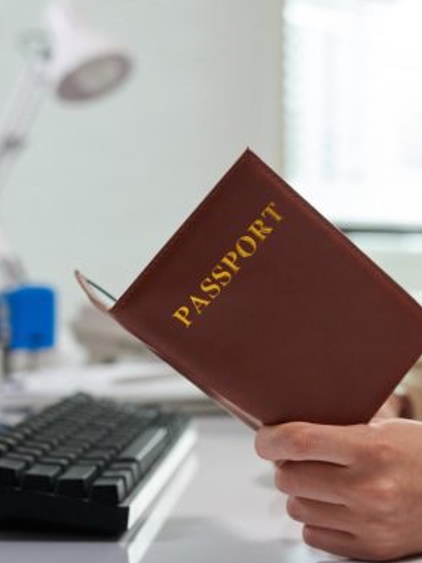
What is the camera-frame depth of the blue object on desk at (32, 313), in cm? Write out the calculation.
Edges: (30, 283), (30, 351)
Physical size across the view: about 11.0 cm
Apparent size = 351 - 283 = 68 px
Focal length: about 940 px
Depth = focal length * physical size / apparent size = 940 * 11.0 / 68 = 152.1 cm
